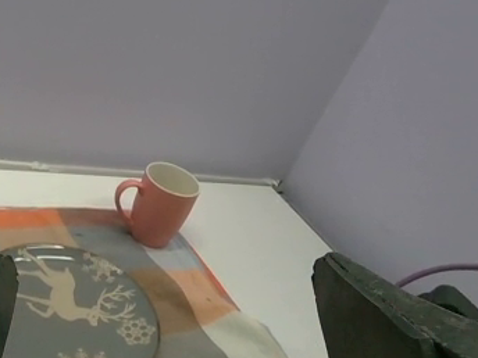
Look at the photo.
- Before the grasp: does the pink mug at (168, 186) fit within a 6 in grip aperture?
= Yes
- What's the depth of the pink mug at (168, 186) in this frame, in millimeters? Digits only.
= 787
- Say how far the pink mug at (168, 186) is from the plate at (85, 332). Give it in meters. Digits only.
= 0.270
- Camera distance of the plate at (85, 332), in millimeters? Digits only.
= 589
